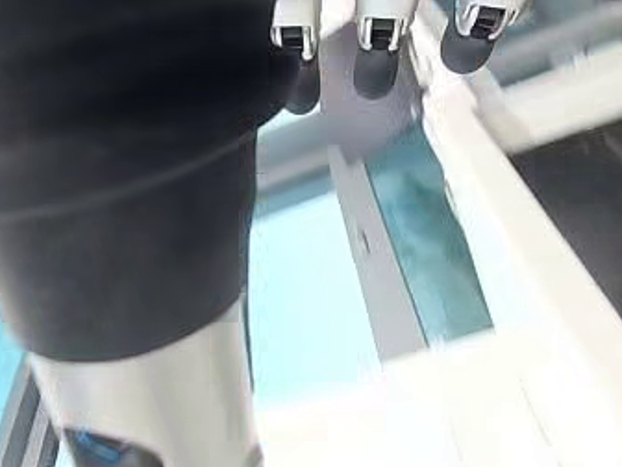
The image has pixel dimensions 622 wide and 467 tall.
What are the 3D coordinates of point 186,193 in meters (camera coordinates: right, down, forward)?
(-0.015, -0.005, 0.066)

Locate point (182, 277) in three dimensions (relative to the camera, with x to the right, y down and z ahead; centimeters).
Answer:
(-1.6, 0.5, 6.9)

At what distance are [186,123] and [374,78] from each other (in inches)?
5.88

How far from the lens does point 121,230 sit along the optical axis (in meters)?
0.064

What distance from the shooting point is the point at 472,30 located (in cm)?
16.3

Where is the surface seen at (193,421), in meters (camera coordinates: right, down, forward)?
(-0.016, 0.025, 0.075)

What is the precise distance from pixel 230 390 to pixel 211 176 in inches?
1.22

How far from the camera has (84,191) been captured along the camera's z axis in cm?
6.0

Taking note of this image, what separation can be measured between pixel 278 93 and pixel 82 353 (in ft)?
0.137

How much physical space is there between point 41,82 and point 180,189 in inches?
0.76

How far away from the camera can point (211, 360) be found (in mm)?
76

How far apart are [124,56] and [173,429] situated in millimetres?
48

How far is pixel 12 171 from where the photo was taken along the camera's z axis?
57mm

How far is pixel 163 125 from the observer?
60mm

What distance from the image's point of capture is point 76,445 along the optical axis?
7.7 cm

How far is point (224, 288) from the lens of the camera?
0.248 ft

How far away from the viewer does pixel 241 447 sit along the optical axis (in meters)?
0.082
